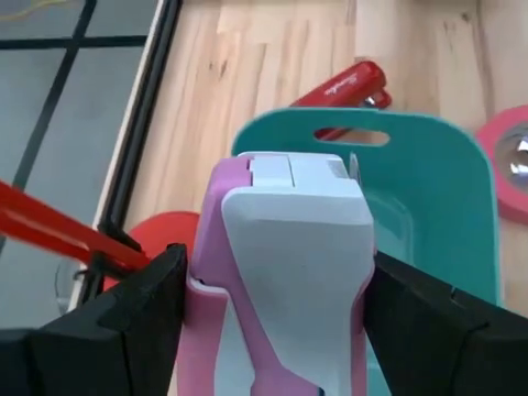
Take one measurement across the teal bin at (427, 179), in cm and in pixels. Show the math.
Actual span: about 17.6 cm
Opposite edges: (267, 113), (496, 227)
Span in the image = sqrt((496 - 267)^2 + (227 - 113)^2) = 256 px
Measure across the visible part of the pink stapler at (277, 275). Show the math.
Actual span: about 4.3 cm
Opposite edges: (189, 271), (369, 280)
Span in the image = sqrt((369 - 189)^2 + (280 - 271)^2) = 180 px
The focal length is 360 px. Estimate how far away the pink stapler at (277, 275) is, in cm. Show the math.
Depth = focal length * actual span / span in the image = 360 * 4.3 / 180 = 8.6 cm
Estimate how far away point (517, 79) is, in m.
0.385
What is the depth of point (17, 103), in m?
1.748
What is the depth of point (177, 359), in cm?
9.7
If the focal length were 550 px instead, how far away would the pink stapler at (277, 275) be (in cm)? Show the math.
Depth = focal length * actual span / span in the image = 550 * 4.3 / 180 = 13.1 cm
